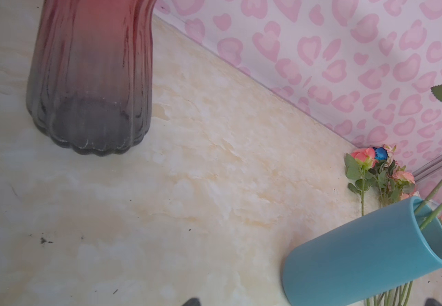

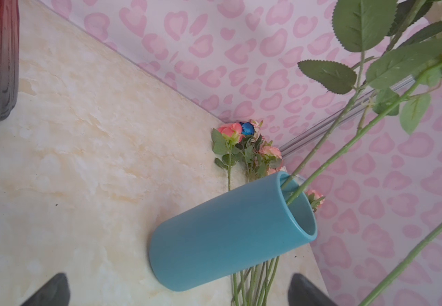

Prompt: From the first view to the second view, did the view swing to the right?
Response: Yes.

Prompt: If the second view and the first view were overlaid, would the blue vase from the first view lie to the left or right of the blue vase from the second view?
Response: Right.

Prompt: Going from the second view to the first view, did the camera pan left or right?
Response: Left.

